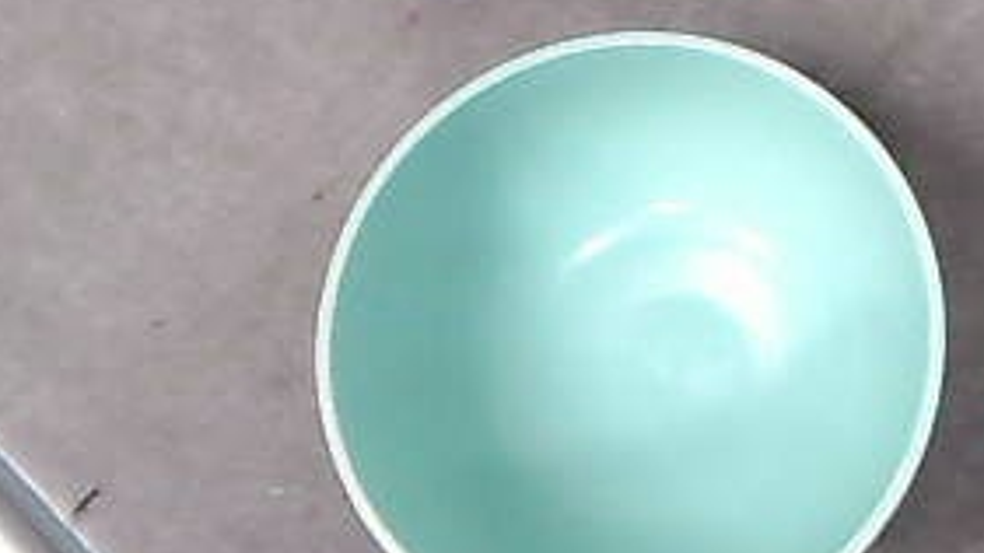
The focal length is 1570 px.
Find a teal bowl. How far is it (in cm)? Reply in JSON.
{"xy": [632, 327], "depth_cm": 34.5}
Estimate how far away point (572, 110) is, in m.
0.316
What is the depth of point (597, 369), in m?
0.344
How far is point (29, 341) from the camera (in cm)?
39.3
